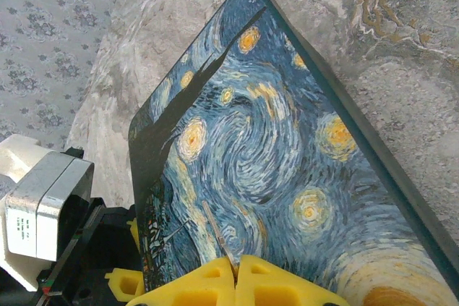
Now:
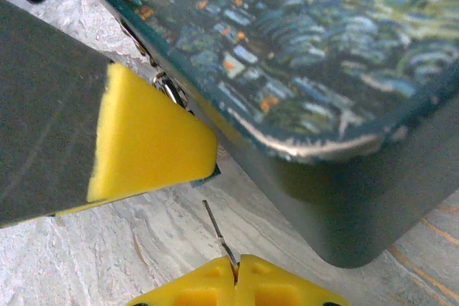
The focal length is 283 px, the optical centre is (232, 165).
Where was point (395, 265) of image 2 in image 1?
out of view
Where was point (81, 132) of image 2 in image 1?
out of view
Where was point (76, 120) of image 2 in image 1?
out of view
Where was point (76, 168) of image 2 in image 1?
out of view
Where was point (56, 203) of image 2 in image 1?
out of view
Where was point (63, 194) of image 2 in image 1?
out of view
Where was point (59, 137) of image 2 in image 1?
out of view
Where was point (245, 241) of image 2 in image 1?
out of view
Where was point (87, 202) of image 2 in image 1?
out of view
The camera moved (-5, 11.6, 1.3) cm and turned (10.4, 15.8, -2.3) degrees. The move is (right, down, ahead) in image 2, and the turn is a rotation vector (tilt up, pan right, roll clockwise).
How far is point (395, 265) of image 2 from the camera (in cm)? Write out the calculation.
In image 1: out of view, so can't triangulate
Estimated depth ≈ 10.6 cm
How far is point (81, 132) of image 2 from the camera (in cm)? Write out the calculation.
In image 1: out of view, so can't triangulate
Estimated depth ≈ 6.6 cm
